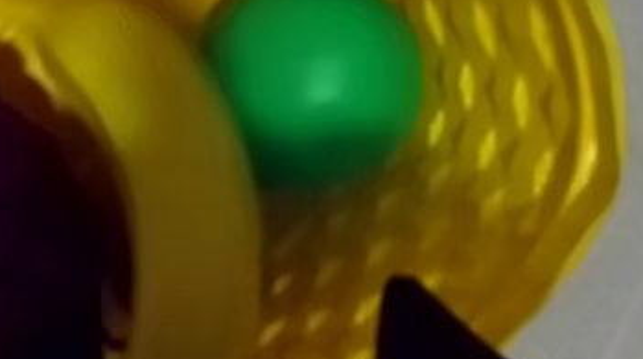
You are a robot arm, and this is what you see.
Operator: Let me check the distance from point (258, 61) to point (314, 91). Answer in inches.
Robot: about 0.6 inches
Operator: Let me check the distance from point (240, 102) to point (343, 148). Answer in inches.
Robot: about 1.2 inches
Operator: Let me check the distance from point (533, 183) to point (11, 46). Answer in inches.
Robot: about 5.9 inches
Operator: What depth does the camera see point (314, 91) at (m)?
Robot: about 0.183 meters
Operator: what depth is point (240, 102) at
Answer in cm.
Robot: about 18.7 centimeters
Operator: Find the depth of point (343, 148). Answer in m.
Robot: about 0.190 meters
